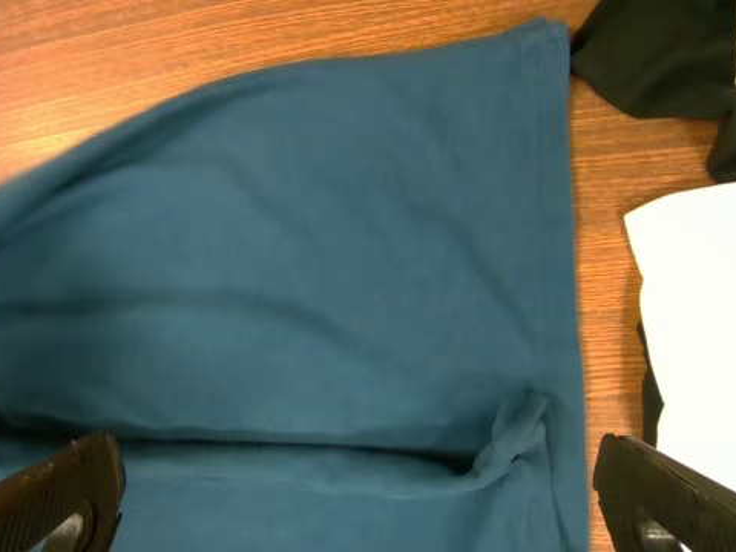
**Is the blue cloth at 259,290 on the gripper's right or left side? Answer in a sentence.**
To line up with the blue cloth, the gripper must shift left.

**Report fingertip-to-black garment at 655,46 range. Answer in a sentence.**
The black garment at 655,46 is located 28.6cm from the end effector's fingertips.

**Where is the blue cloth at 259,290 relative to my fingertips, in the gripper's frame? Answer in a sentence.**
The fingertips will meet the blue cloth at 259,290 after a gripper-frame move of 7.5cm left, 7.8cm down and 22.9cm forward.

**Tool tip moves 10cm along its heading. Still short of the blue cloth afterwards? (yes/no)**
Yes.

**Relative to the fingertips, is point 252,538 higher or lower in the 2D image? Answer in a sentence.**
Point 252,538 is lower in the 2D image.

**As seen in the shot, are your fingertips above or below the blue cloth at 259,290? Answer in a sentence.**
In the shot, the fingertips are below the blue cloth at 259,290.

